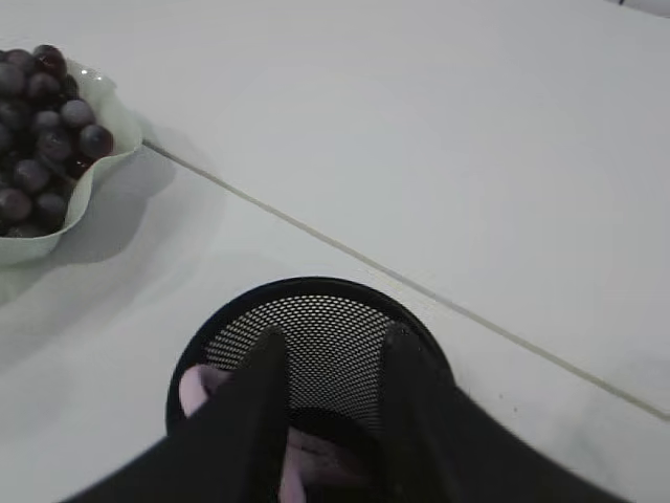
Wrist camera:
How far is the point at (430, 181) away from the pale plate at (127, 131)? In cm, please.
20.8 centimetres
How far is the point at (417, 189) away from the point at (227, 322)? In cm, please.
23.0 centimetres
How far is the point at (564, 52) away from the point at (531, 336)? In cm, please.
37.5 centimetres
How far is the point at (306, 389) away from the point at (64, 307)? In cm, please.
15.8 centimetres
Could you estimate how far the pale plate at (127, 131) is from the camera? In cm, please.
31.6 centimetres
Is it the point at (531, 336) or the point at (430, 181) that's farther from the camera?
the point at (430, 181)
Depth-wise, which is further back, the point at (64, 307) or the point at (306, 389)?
the point at (64, 307)
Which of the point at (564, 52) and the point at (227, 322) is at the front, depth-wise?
the point at (227, 322)
